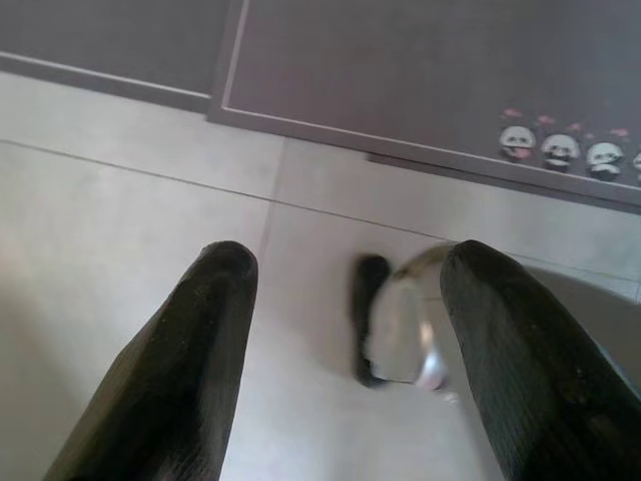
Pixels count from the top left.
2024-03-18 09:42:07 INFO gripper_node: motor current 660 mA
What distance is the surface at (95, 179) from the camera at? It's 0.639 m away.
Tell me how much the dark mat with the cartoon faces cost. Can't tell from the photo.
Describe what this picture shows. Two dark gripper fingers reach over a pale tiled floor towards a blurry shiny object with a black part, with dark grey mats at the top, one printed with cartoon pandas.
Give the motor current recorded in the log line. 660 mA
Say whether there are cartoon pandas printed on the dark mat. Yes, there are.
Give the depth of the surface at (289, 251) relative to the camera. It's about 0.614 m away.
